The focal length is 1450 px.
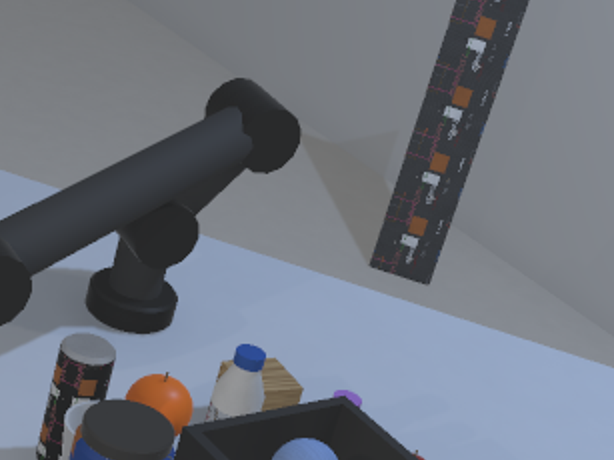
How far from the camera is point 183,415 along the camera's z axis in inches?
57.38

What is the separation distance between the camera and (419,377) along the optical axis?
5.800 ft

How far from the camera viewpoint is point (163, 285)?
5.658 ft

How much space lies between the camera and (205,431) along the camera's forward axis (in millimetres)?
1299
